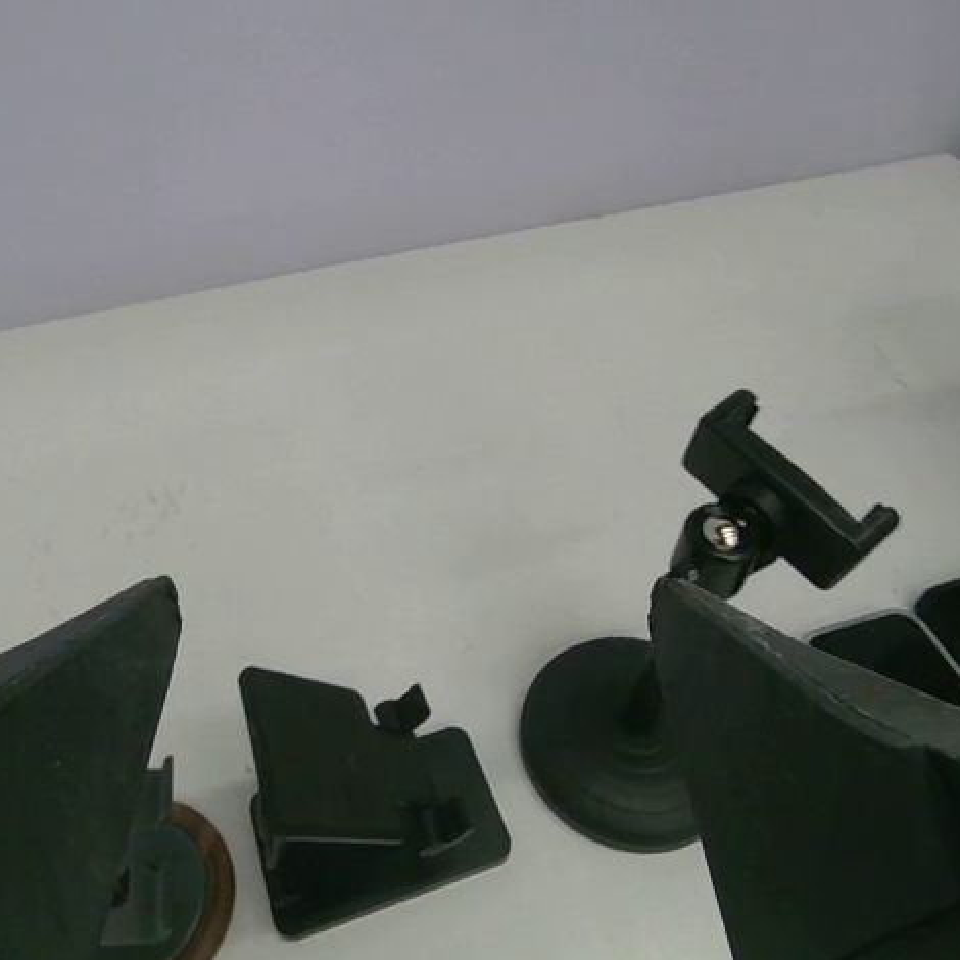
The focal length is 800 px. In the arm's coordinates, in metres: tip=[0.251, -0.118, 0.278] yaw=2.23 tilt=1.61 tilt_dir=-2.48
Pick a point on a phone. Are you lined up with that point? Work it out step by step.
Phone: pixel (891, 644)
Going straight down, the gripper lands at: (437, 948)
Gap right in the picture: about 0.250 m
Gap up in the picture: about 0.146 m
Picture right, in the arm's axes = (cos(yaw), sin(yaw)) = (cos(2.23), sin(2.23)) = (-0.612, 0.790)
Picture up, in the arm's axes = (-sin(yaw), cos(yaw)) = (-0.790, -0.612)
Move = gap right * picture right + gap up * picture up = 0.250 * (-0.612, 0.790) + 0.146 * (-0.790, -0.612) = (-0.268, 0.108) m
Goal = tip + move = (0.251, -0.118) + (-0.268, 0.108) = (-0.017, -0.010) m
Distance to move = sqrt((-0.268)^2 + 0.108^2) = 0.289 m
Lined up (within 0.02 m)? 0.289 >= 0.02, so no
